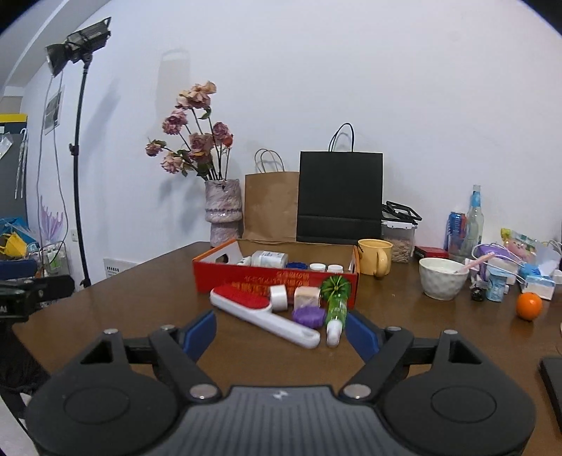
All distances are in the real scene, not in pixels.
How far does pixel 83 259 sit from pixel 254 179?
798 millimetres

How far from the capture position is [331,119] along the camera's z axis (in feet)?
2.596

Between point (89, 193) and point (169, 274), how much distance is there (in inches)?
45.06

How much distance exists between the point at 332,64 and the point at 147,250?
115.6 centimetres

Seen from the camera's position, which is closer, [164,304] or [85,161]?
[164,304]

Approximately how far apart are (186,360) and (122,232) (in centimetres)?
141.1

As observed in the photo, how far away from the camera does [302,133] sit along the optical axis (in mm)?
832

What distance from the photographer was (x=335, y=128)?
2.608 feet

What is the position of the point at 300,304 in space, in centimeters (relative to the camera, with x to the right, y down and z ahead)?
(3.1, 8.9, 44.3)

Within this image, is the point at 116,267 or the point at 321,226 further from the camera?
the point at 116,267

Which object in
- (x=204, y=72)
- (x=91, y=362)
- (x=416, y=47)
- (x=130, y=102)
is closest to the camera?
(x=91, y=362)

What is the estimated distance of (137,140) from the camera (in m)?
1.048

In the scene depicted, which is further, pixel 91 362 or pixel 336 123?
pixel 336 123

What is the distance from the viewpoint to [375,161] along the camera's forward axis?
2.257ft

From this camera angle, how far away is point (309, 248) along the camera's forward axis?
683mm

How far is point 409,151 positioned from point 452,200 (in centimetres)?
22.0

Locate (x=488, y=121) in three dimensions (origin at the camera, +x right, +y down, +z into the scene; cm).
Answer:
(71.9, -45.8, 60.7)

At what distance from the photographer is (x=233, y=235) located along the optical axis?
0.916m

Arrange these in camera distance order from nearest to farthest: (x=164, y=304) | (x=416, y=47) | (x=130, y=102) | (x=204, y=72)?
(x=164, y=304) < (x=416, y=47) < (x=204, y=72) < (x=130, y=102)

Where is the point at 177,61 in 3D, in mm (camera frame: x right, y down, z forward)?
(-480, -878, 888)

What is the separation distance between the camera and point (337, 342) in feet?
1.134

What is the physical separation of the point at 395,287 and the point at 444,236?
39.1cm

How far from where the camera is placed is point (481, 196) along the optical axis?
69.1cm
